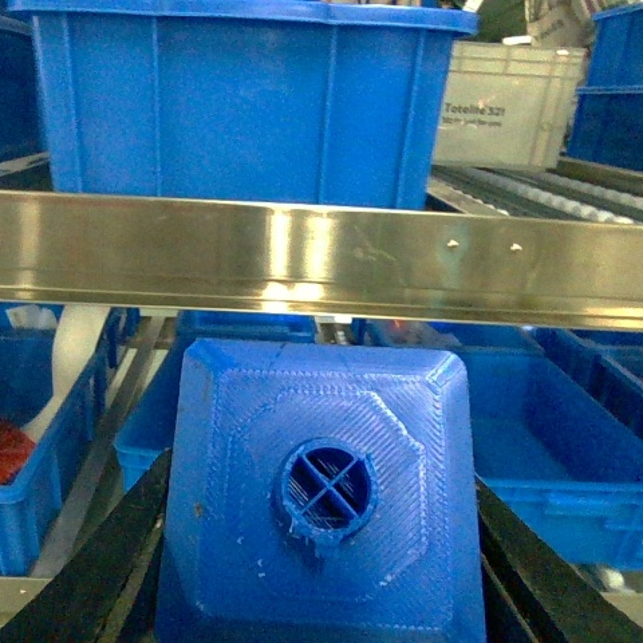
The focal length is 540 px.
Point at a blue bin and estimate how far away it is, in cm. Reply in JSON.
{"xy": [193, 99], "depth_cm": 43.4}
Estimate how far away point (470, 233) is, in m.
0.470
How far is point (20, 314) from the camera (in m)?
1.140
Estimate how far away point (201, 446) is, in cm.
7.3
